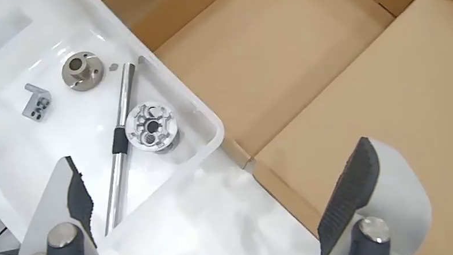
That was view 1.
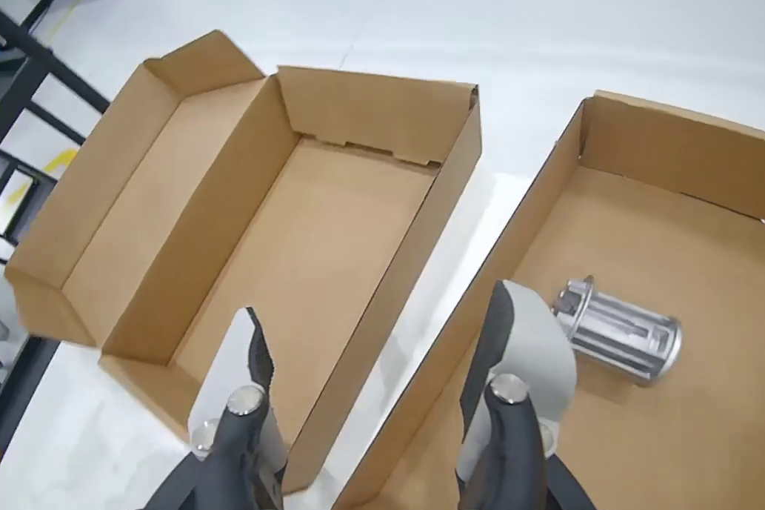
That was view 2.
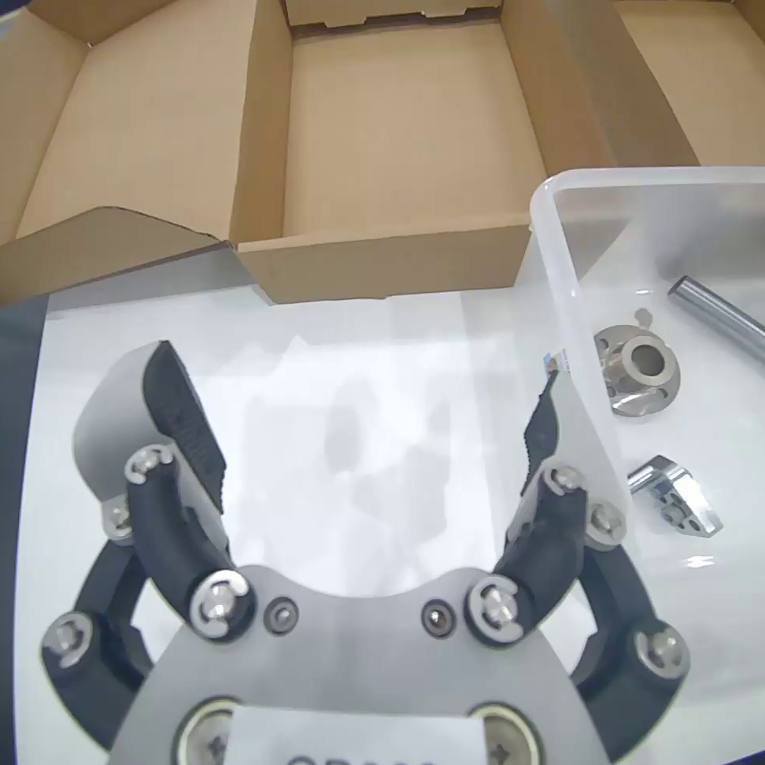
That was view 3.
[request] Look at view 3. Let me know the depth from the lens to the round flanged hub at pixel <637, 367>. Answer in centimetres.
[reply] 21.1 cm.
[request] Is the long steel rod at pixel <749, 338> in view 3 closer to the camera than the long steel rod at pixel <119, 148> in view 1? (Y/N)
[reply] Y.
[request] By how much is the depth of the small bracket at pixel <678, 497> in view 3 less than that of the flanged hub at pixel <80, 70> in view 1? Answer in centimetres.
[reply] 17.0 cm.
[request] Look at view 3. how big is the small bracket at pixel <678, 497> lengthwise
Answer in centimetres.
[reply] 4.8 cm.
